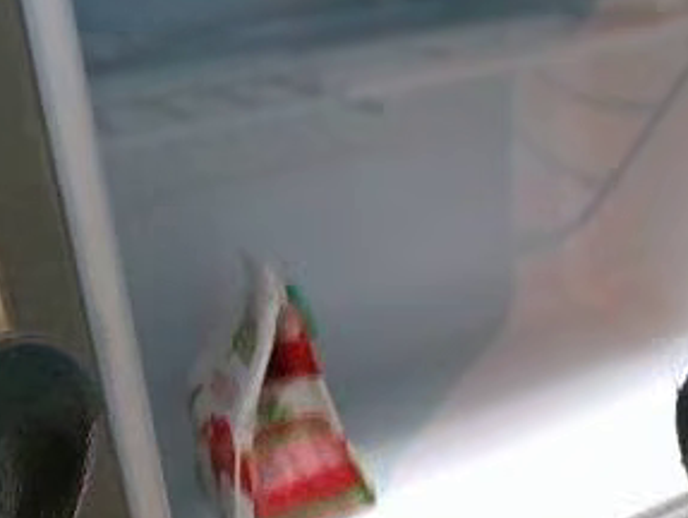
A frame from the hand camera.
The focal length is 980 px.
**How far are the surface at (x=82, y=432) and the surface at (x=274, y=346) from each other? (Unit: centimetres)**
About 36.7 centimetres, straight-line.

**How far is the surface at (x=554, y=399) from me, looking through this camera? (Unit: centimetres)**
55.1 centimetres.

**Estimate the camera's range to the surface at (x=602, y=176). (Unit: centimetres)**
I'd estimate 62.6 centimetres.

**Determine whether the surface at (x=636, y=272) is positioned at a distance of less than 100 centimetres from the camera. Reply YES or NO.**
YES.

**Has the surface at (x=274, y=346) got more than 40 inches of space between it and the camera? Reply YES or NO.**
NO.

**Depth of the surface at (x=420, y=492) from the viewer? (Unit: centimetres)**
Its depth is about 47.4 centimetres.

